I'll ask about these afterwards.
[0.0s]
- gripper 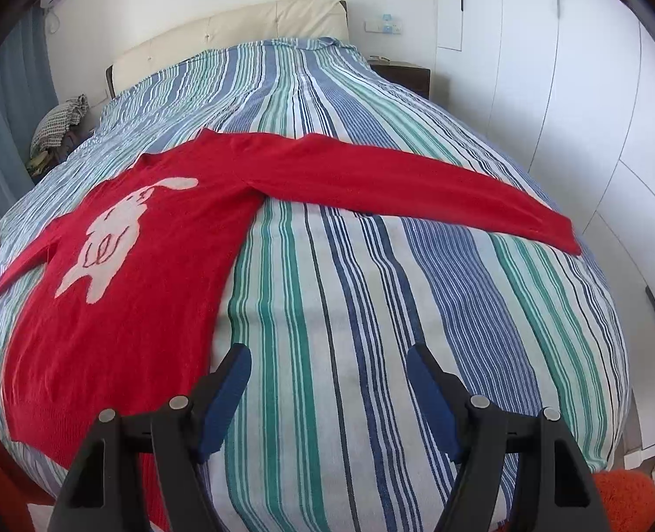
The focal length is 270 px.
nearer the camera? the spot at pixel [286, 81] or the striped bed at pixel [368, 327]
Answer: the striped bed at pixel [368, 327]
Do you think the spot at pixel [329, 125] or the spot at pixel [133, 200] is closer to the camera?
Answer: the spot at pixel [133, 200]
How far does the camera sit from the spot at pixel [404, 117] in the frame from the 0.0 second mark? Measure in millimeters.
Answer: 371 mm
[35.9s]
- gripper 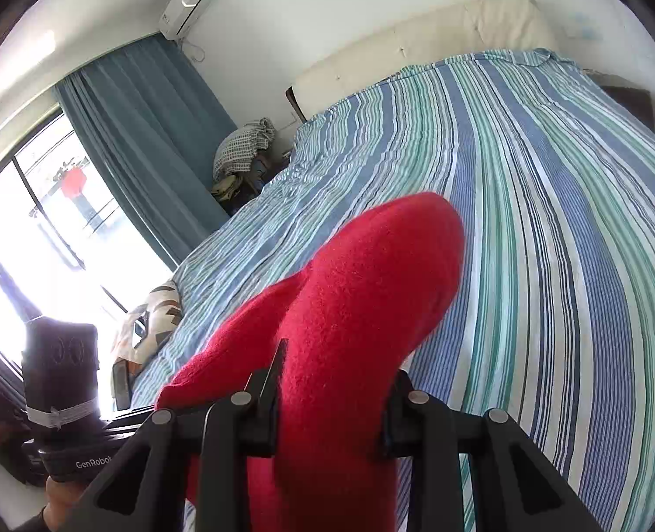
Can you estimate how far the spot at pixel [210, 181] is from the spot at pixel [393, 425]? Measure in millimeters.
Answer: 2436 mm
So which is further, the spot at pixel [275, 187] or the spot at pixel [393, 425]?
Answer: the spot at pixel [275, 187]
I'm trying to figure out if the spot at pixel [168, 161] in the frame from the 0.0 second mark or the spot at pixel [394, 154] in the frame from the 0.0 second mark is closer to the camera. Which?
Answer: the spot at pixel [394, 154] in the frame from the 0.0 second mark
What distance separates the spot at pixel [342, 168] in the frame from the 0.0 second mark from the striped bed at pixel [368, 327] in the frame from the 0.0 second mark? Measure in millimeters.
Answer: 184 mm
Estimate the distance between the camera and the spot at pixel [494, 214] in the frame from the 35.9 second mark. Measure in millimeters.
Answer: 352 mm
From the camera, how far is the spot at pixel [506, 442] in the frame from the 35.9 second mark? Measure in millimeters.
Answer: 50 mm
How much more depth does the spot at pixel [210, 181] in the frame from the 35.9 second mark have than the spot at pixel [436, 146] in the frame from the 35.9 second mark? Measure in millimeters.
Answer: 1402 mm
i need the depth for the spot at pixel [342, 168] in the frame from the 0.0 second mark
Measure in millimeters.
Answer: 276 mm
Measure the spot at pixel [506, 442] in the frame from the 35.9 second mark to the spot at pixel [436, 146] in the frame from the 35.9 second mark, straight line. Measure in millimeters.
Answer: 840 mm
